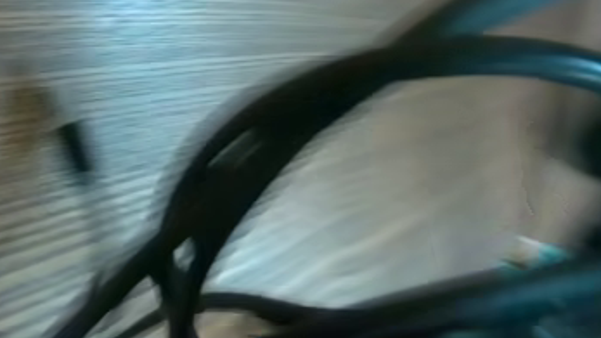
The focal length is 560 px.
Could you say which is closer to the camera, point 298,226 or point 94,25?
point 94,25

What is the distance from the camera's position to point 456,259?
62.4cm

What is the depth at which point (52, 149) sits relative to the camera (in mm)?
188

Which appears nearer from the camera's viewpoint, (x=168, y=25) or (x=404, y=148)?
(x=168, y=25)

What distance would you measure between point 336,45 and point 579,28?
55.2 cm

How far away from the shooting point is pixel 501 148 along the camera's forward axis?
25.24 inches

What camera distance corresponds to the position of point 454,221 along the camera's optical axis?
581mm

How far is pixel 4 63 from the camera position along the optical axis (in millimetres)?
166

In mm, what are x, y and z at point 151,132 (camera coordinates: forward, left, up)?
(225, 61, 15)

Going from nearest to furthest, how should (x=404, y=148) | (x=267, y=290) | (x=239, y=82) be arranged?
(x=239, y=82) → (x=267, y=290) → (x=404, y=148)

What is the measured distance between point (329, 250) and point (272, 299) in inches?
2.37

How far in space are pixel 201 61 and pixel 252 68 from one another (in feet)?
0.112

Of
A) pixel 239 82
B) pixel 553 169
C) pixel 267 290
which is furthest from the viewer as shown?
pixel 553 169

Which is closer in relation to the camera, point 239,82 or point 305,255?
point 239,82

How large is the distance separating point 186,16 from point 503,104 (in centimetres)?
44.9

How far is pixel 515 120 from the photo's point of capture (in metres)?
0.653

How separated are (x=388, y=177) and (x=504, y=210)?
360 millimetres

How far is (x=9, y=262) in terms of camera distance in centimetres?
18.4

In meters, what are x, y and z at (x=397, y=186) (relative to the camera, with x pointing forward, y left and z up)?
(0.443, -0.071, -0.014)

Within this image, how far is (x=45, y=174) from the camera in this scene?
0.188 metres

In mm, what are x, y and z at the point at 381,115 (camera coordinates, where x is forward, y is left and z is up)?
(391, -52, 35)

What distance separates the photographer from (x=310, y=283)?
373 mm

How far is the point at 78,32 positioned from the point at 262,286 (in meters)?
0.190
